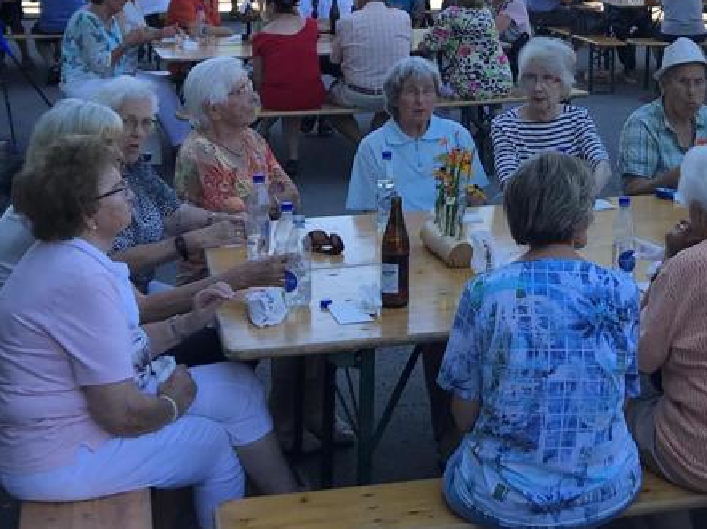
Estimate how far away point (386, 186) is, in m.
5.480
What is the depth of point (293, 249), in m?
4.707
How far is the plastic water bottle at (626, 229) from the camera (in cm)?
509.8
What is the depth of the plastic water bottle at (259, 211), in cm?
498.0
